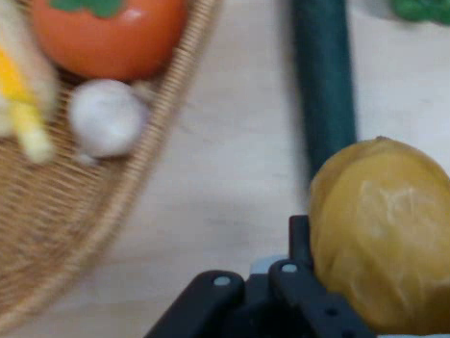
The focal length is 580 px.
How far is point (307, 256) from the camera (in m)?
0.161
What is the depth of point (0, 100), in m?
0.342
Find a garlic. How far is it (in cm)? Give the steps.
Location: (107, 117)
Opposite edges: (101, 80), (117, 155)
Span in pixels = √((117 - 101)² + (155 - 80)²) = 77 px
Physical span ≈ 4.4 cm
Depth = focal length · physical span / span in pixels = 580 · 4.4 / 77 = 33.1 cm
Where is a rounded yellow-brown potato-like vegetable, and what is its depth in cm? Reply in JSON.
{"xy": [390, 232], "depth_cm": 15.1}
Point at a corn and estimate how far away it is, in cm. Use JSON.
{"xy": [6, 69], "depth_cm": 34.5}
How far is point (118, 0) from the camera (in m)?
0.332
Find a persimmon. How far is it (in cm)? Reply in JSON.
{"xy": [107, 12], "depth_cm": 33.1}
